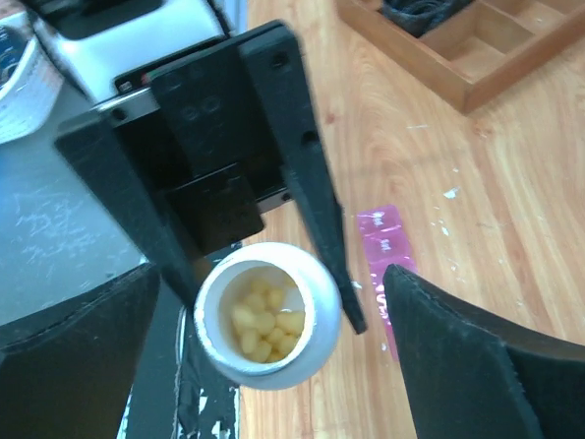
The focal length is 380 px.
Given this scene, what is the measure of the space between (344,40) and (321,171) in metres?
0.443

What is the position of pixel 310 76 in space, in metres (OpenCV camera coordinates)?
(0.024, -0.194, 0.520)

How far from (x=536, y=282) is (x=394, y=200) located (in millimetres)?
146

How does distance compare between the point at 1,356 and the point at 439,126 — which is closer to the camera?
the point at 1,356

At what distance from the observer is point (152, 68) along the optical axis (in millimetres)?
155

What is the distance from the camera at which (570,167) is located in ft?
1.194

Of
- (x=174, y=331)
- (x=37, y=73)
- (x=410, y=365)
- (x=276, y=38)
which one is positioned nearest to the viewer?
(x=410, y=365)

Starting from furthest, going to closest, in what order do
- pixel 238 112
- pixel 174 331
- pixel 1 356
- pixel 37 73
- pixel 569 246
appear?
pixel 37 73 → pixel 174 331 → pixel 569 246 → pixel 238 112 → pixel 1 356

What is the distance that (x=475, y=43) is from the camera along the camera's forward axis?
0.459 m

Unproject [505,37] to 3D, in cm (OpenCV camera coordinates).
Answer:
(23.6, -20.1, 42.4)

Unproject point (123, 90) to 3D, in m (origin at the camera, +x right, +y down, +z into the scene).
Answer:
(-0.069, -0.053, 0.156)

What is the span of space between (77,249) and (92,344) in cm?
45.0

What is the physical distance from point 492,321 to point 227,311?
8.1 centimetres

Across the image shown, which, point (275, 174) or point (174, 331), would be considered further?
point (174, 331)

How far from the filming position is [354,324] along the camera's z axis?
0.522 feet

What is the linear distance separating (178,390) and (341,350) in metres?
0.164

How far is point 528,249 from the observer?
0.341 meters

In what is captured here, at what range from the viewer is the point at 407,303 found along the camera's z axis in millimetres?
123

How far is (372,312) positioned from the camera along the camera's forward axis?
1.158 ft

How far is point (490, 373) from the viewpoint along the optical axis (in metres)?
0.074

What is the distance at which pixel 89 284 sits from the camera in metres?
0.456

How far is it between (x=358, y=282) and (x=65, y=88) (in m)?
0.631

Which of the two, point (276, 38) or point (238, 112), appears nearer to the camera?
point (276, 38)
